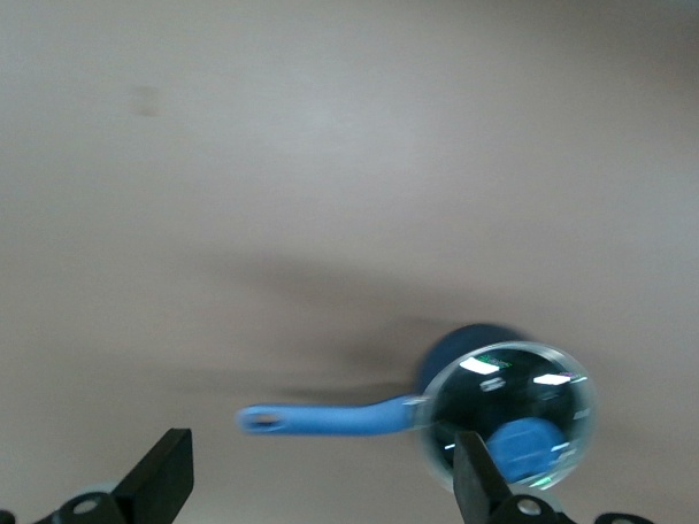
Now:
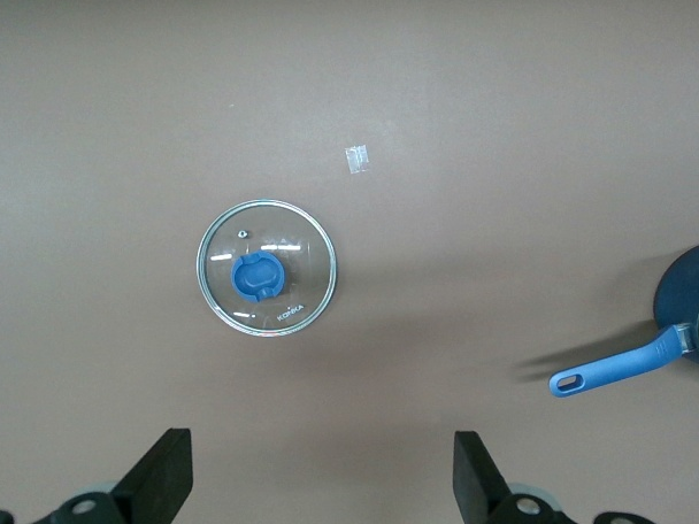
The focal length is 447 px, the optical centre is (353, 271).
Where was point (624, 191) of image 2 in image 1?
[419, 240]
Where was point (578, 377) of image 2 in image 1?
[277, 417]
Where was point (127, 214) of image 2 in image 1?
out of view
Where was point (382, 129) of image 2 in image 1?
[176, 79]
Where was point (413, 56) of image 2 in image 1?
[231, 11]
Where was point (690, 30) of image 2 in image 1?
[526, 96]
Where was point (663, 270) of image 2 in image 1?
[437, 337]
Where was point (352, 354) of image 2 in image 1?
[80, 316]
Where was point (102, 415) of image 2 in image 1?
out of view
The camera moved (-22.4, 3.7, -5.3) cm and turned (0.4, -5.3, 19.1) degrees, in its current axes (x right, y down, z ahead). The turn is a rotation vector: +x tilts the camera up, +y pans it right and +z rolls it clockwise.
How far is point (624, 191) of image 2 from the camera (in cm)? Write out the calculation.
In image 1: (419, 240)
Lens distortion: small
With the camera's turn undone = (419, 240) rotated by (-0.4, 5.3, -19.1) degrees = (448, 215)
Shift in x = 448 - 624 = -176 px
Pixels from centre = 448 - 353 = 95 px
Depth = (focal length * move right - pixels from centre * move ahead) / shift = (447 * (-22.4) - 95 * (-5.3)) / (-176) = (-10012.8 - (-503.5)) / (-176) = -9509.3 / (-176) = 54.0 cm
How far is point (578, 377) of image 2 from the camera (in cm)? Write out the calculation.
In image 1: (277, 417)
Lens distortion: small
With the camera's turn undone = (277, 417) rotated by (-0.4, 5.3, -19.1) degrees = (370, 429)
Shift in x = 370 - 578 = -208 px
Pixels from centre = 370 - 353 = 17 px
Depth = (focal length * move right - pixels from centre * move ahead) / shift = (447 * (-22.4) - 17 * (-5.3)) / (-208) = (-10012.8 - (-90.1)) / (-208) = -9922.7 / (-208) = 47.7 cm
